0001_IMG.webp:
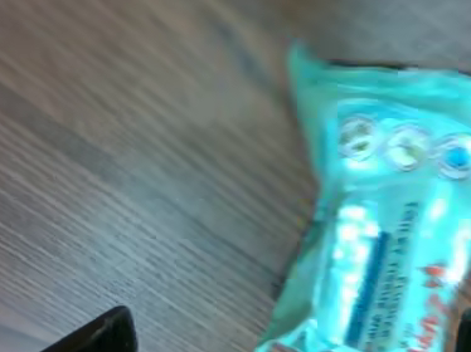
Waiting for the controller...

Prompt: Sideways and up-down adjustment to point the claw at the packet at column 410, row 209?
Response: Right by 40 millimeters, up by 4 millimeters

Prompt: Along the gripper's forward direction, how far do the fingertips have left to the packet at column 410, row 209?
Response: 53 millimeters

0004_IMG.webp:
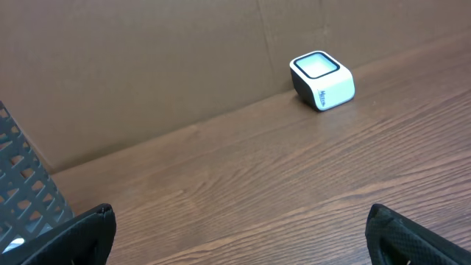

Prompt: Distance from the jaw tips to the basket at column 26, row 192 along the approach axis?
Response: 148 millimeters

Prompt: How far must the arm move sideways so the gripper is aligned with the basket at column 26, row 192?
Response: Left by 246 millimeters

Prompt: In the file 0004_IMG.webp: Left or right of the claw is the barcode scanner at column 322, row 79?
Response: Right

